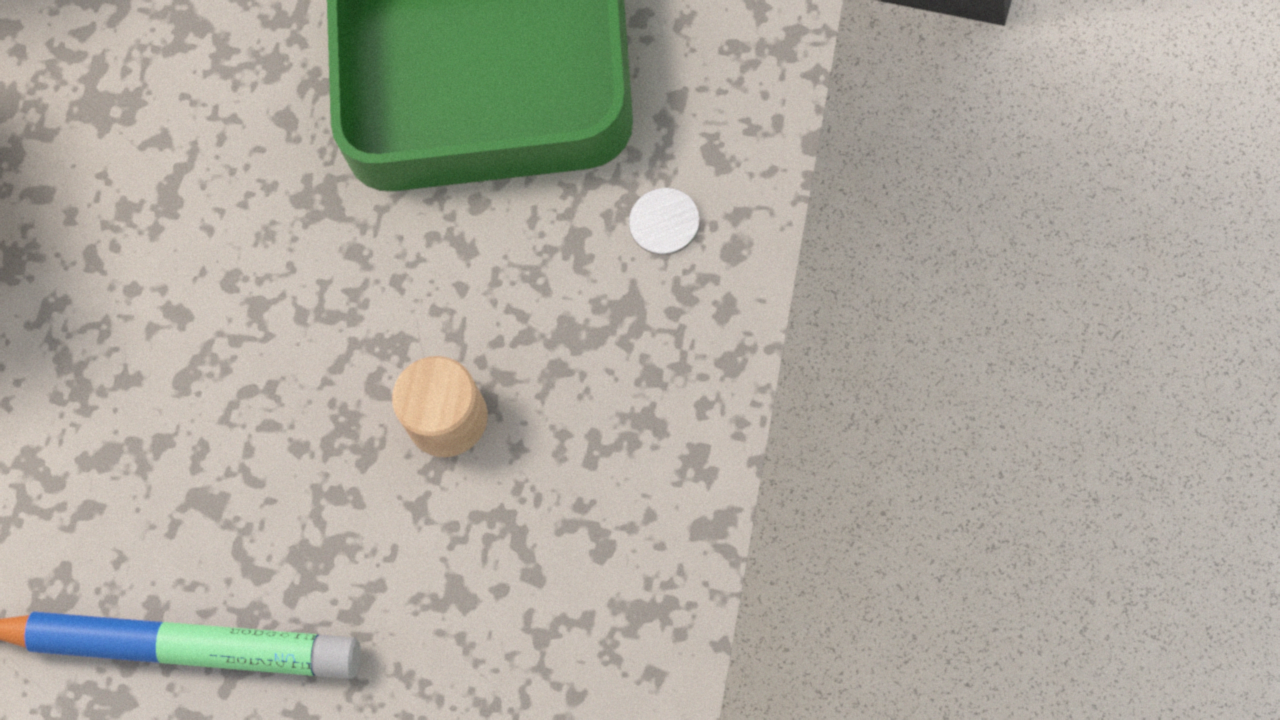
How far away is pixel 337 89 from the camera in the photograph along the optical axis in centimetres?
98.1

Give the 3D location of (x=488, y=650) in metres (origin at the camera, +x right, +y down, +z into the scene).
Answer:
(-0.050, 0.095, 0.931)

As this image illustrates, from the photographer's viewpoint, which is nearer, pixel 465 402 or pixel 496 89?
pixel 465 402

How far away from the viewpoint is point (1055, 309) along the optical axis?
1753 millimetres

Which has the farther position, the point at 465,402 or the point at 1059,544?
the point at 1059,544

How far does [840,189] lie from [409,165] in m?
0.852

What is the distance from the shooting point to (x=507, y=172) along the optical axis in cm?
98.4

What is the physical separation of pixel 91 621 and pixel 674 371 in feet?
0.689

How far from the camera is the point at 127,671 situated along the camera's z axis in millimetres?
944

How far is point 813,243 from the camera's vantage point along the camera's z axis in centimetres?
178.8

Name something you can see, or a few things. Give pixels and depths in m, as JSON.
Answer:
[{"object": "marker", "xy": [184, 644], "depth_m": 0.931}, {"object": "coin", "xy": [664, 221], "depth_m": 0.973}]

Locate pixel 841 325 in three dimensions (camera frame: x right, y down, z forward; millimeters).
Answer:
(125, -21, 1767)

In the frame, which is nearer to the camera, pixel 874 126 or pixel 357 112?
pixel 357 112

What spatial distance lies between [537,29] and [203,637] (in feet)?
0.801

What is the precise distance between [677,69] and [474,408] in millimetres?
147

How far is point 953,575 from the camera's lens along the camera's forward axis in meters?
1.703

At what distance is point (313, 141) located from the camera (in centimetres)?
100.3

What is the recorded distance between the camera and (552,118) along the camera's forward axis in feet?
3.251
